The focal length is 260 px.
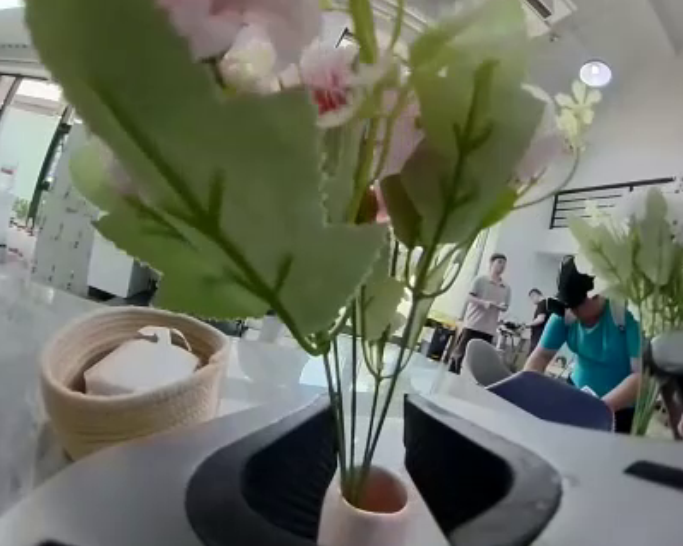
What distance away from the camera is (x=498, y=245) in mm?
3789

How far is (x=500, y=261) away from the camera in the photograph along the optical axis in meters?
3.69

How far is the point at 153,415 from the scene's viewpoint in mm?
163

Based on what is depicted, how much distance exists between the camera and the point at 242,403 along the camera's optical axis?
12.85 inches

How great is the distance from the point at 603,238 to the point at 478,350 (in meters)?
1.31

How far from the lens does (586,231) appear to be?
0.522 feet

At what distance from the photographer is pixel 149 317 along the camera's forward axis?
281 mm

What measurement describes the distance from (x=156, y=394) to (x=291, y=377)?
0.953ft

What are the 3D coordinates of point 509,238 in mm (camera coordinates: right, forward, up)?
(2816, 3798, 581)

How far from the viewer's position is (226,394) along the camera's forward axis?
335mm

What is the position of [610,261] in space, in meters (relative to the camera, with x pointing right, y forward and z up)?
(0.216, 0.145, 0.009)

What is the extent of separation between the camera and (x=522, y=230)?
380.9 centimetres

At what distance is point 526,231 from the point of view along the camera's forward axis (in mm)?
3817

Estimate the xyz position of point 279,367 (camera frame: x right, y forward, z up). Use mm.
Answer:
(-116, 467, -175)
